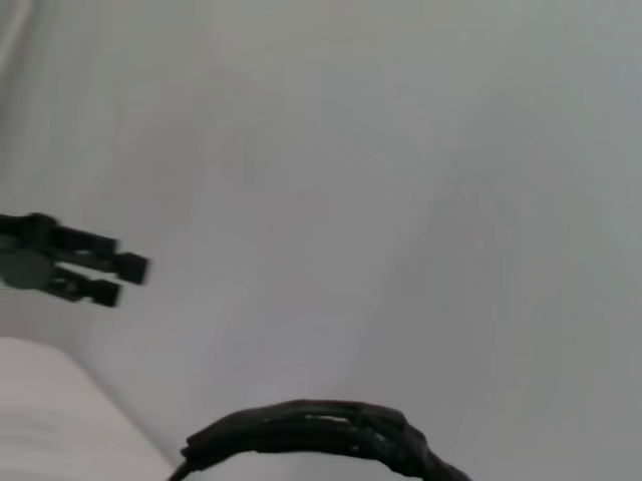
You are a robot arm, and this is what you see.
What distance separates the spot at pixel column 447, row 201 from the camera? It's about 21.1 inches away.
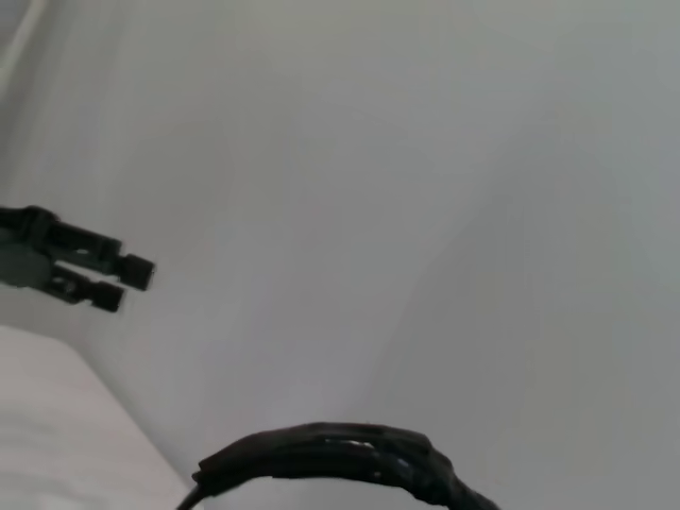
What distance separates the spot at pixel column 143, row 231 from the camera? It's about 30.5 inches away.
